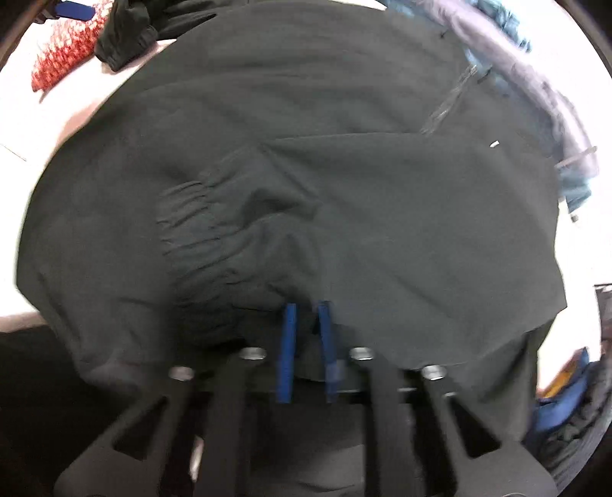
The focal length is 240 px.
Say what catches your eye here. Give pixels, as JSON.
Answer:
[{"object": "large black jacket", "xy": [344, 184]}]

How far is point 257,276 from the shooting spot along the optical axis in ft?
0.427
